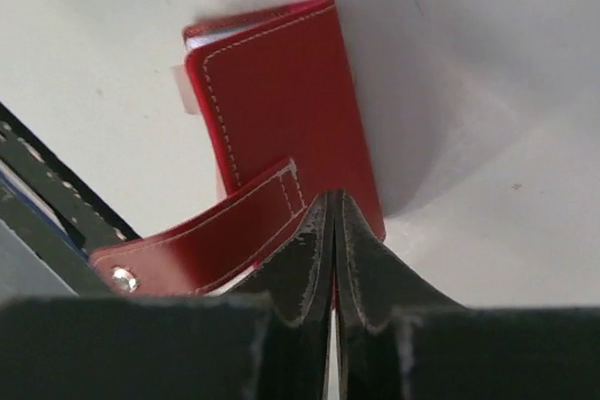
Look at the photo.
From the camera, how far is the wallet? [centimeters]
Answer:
Looks like 15.9 cm.
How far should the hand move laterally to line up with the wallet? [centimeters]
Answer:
Estimate: 2.2 cm to the left.
